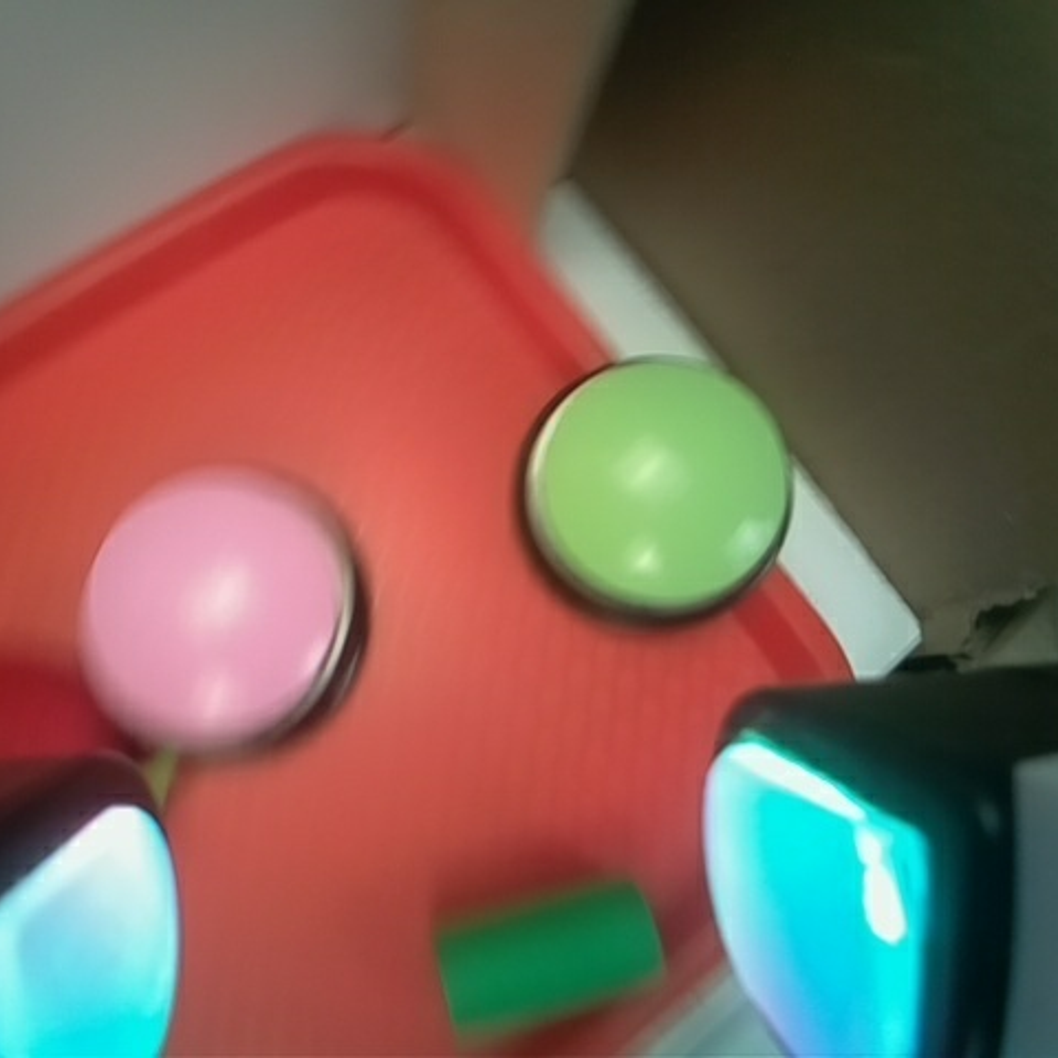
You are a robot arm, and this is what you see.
- i wonder if the green button located at (x=657, y=490) is wider than 0.05 m
(Y/N)
- Y
- Using depth, how far is the pink button located at (x=217, y=594) from the red tray located at (x=336, y=320)?
- approx 0.117 m
- Now determine: the red tray located at (x=336, y=320) or the green button located at (x=657, y=490), which is farther from the camera?
- Probably the red tray.
